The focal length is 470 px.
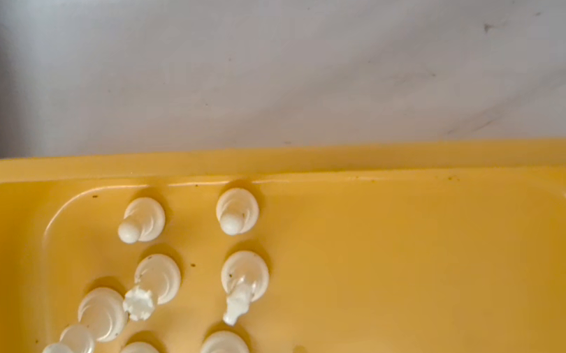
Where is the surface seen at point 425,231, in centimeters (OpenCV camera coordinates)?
(4.9, 1.8, 17.7)

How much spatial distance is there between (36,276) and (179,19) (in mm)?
112

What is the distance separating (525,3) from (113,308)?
0.585 ft

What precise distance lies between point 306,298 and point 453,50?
9.9 centimetres

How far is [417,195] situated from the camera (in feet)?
0.574

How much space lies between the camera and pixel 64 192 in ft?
0.566

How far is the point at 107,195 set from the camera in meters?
0.176

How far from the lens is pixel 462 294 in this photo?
181 mm

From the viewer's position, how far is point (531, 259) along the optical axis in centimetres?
17.9

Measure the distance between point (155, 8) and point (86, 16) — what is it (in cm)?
2.7

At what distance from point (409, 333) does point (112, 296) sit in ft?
0.372

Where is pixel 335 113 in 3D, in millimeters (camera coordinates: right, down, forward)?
(18, -22, 174)

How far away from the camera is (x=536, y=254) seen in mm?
178

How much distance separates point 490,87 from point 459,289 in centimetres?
6.8

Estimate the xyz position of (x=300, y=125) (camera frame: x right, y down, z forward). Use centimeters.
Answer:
(0.5, -1.8, 17.5)

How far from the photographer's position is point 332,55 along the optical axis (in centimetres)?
17.1

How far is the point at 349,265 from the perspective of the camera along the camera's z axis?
0.179 metres

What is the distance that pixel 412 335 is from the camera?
0.184m
